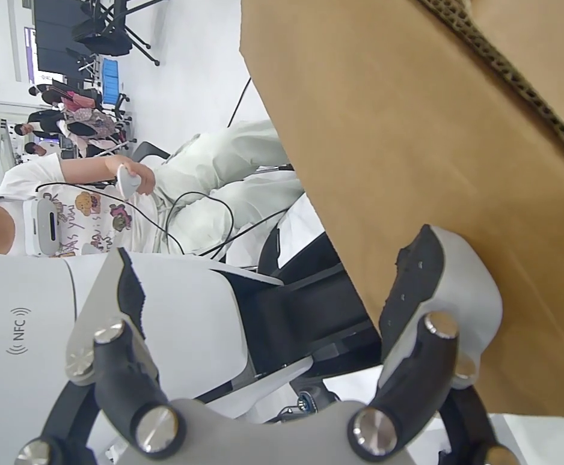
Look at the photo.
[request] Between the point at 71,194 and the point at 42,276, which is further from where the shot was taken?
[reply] The point at 71,194.
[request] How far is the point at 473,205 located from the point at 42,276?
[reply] 34.2 centimeters.
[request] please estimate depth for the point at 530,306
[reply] 8.7 centimeters.
